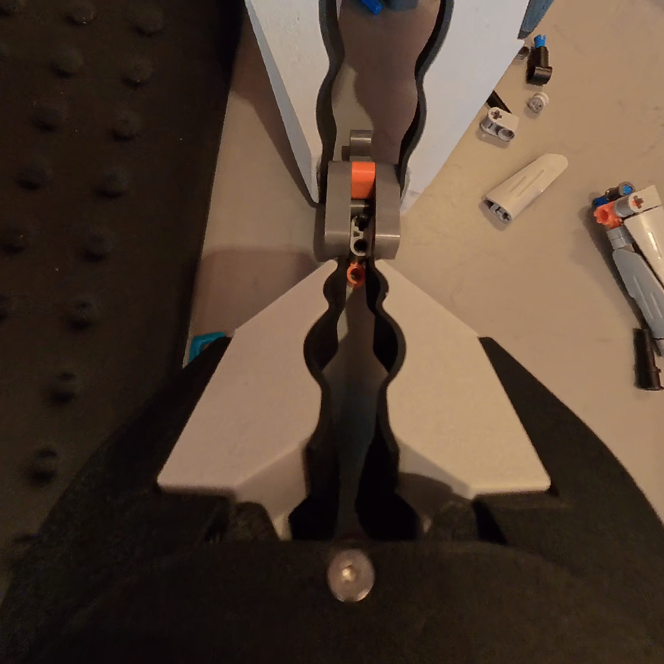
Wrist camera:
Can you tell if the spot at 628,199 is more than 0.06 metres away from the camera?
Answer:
yes
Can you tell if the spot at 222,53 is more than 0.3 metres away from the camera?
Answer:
no
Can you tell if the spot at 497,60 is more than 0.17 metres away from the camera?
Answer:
no
